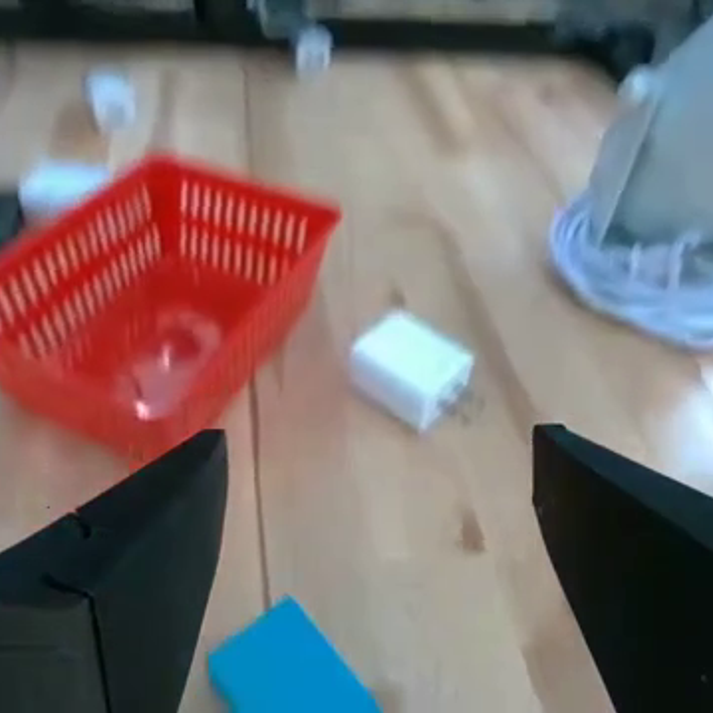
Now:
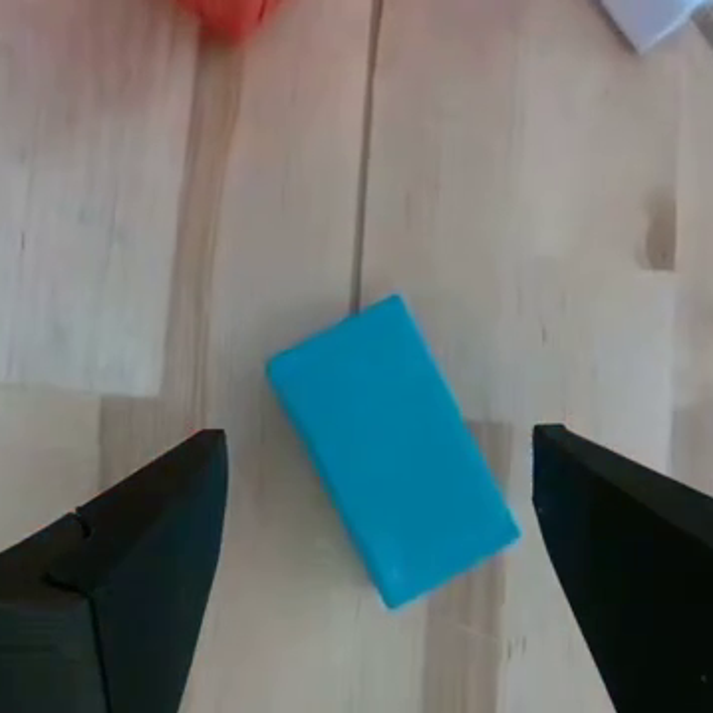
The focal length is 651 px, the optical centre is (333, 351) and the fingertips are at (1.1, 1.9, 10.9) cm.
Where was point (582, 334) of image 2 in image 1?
[436, 607]
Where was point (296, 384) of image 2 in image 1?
[228, 667]
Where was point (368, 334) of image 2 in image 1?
[276, 627]
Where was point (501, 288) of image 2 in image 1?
[369, 586]
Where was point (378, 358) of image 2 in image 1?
[283, 638]
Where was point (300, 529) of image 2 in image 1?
out of view
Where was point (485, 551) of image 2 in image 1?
out of view
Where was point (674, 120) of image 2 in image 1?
[452, 464]
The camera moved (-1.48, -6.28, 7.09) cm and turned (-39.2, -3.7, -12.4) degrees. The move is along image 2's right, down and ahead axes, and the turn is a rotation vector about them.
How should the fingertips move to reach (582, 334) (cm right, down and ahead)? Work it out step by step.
Same point in image 1: (436, 607)
Lens distortion: small
Without the rotation = (436, 607) rotated by (39.2, 3.7, 12.4) degrees = (469, 168)
Parallax in y = 168 - 334 = -166 px
Pixels from centre = 168 - 351 = -183 px
Depth = (focal length × move down - pixels from centre × move ahead) / parallax = (651 × (-6.28) - (-183) × 7.09) / (-166) = (-4088.28 - (-1297.47)) / (-166) = -2790.81 / (-166) = 16.8 cm
Right of the camera = (x - centre x) × depth / focal length = (582 - 333) × 16.8 / 651 = 6.4 cm
Down from the camera = (y - centre y) × depth / focal length = (334 - 351) × 16.8 / 651 = -0.4 cm
Offset = (right, down, depth) - fingertips = (6.4, -0.4, 16.8) - (1.1, 1.9, 10.9) = (5.3, -2.3, 5.9) cm
Between the fingers? no
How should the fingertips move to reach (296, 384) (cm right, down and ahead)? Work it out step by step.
Same point in image 1: (228, 667)
Lens distortion: small
Without the rotation = (228, 667) rotated by (39.2, 3.7, 12.4) degrees = (265, 176)
Parallax in y = 176 - 384 = -208 px
Pixels from centre = 176 - 351 = -175 px
Depth = (focal length × move down - pixels from centre × move ahead) / parallax = (651 × (-6.28) - (-175) × 7.09) / (-208) = (-4088.28 - (-1240.75)) / (-208) = -2847.53 / (-208) = 13.7 cm
Right of the camera = (x - centre x) × depth / focal length = (296 - 333) × 13.7 / 651 = -0.8 cm
Down from the camera = (y - centre y) × depth / focal length = (384 - 351) × 13.7 / 651 = 0.7 cm
Offset = (right, down, depth) - fingertips = (-0.8, 0.7, 13.7) - (1.1, 1.9, 10.9) = (-1.9, -1.2, 2.8) cm
Between the fingers? no
